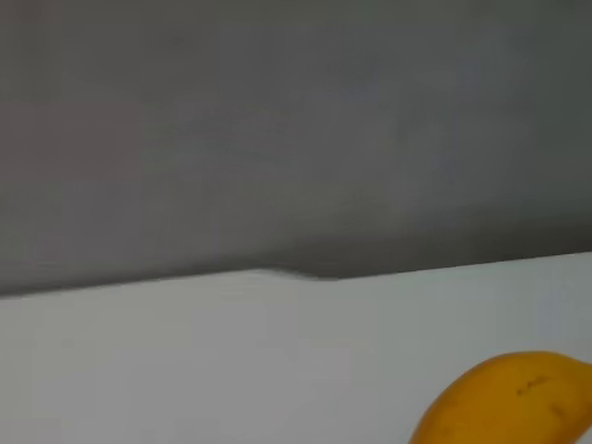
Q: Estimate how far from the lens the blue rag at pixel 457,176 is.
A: I don't see a blue rag.
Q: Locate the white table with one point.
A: 152,413
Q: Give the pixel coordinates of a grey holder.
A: There isn't a grey holder in this view.
